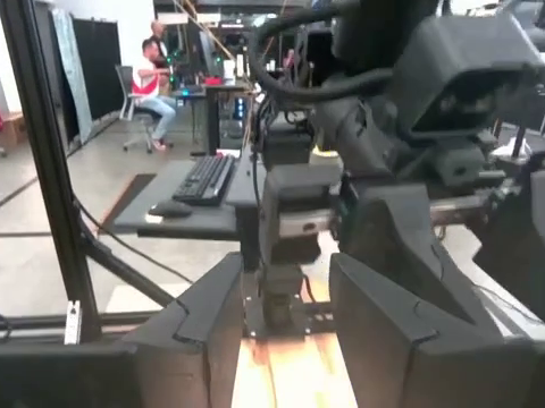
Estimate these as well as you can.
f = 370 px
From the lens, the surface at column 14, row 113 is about 4954 mm away.
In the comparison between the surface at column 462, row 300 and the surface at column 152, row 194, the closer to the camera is the surface at column 462, row 300.
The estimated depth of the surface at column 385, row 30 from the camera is 204 mm.
